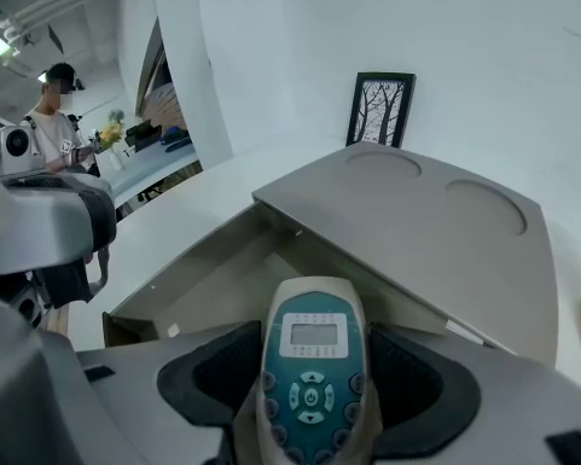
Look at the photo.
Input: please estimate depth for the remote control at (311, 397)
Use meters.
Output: 0.064 meters
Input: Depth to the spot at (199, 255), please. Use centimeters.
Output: 15.4 centimeters
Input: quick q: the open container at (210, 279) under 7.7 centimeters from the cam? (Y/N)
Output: N
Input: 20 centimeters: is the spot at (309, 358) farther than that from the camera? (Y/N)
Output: N
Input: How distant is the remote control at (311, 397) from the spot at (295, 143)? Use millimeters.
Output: 467 millimeters
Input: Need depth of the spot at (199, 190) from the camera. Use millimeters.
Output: 331 millimeters
